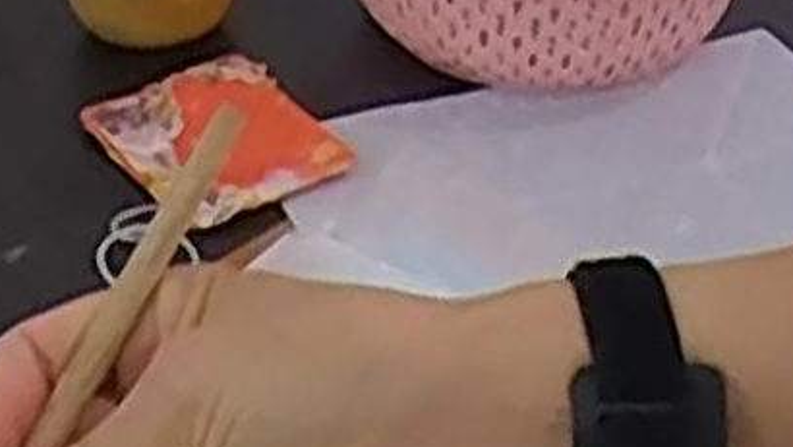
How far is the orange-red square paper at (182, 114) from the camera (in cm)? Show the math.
Edges: (80, 113), (354, 158)
True size ≈ 11.7 cm
Size in the image = sqrt((354 - 80)^2 + (158 - 113)^2) = 278 px
Focal length ≈ 1500 px
Depth = focal length * true size / size in the image = 1500 * 11.7 / 278 = 63.1 cm
